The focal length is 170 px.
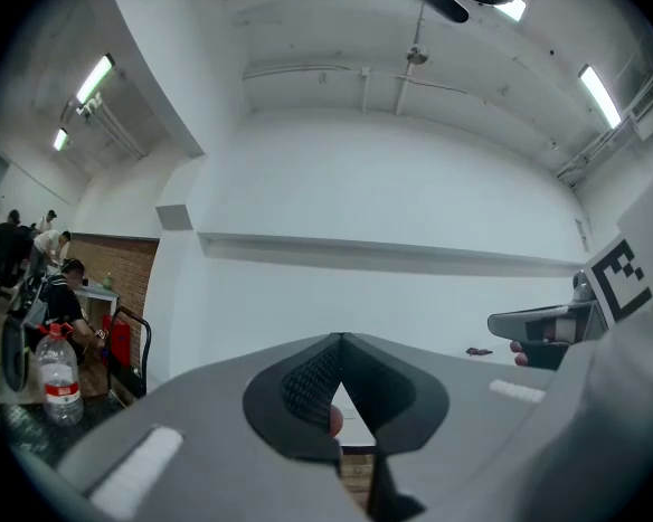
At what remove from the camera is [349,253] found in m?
5.96

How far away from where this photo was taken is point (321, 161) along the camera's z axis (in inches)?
249.18

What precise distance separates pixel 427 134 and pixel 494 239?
621.9cm

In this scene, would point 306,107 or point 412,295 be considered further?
point 306,107

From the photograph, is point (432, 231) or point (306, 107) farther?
point (306, 107)

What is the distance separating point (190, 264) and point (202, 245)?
925 mm

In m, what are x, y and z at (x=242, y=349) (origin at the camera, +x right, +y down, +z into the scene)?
(-2.933, 3.034, 5.207)

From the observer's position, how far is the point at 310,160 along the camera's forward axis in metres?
6.38

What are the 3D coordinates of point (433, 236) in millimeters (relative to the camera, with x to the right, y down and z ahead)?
(3788, -870, 5292)

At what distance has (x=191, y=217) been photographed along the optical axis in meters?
5.88

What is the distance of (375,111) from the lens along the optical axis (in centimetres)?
720.3

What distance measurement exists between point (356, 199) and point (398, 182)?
6.382 ft

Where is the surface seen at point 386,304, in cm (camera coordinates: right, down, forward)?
(202.4, 150.6, 544.7)

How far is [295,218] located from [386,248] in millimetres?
3382

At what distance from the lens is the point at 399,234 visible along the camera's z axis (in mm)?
5393

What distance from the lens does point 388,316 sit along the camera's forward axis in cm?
533.5

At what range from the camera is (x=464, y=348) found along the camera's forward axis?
15.777ft

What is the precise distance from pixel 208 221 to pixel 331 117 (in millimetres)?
7712

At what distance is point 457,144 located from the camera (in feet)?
20.89

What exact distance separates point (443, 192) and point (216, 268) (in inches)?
376.55
